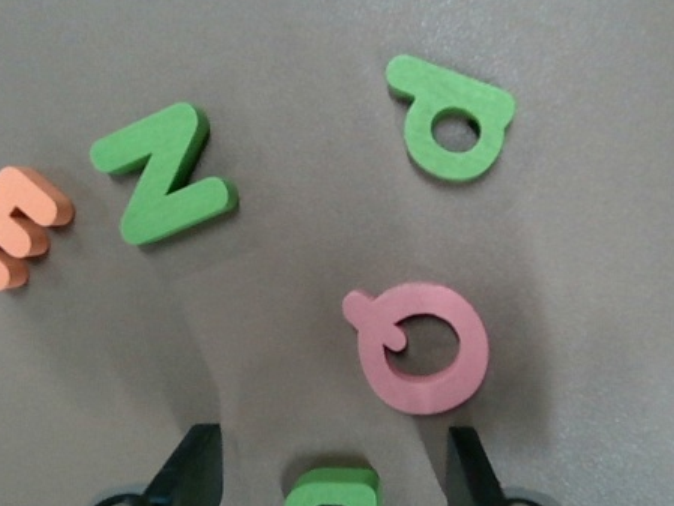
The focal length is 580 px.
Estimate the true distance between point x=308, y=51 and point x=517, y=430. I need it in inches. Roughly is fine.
4 inches
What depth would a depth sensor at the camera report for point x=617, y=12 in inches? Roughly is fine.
5 inches
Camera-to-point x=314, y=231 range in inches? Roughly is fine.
6 inches
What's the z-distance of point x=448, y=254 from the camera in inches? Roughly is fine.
6 inches
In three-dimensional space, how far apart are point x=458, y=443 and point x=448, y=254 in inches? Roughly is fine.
2 inches
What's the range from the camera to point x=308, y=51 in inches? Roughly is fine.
6 inches
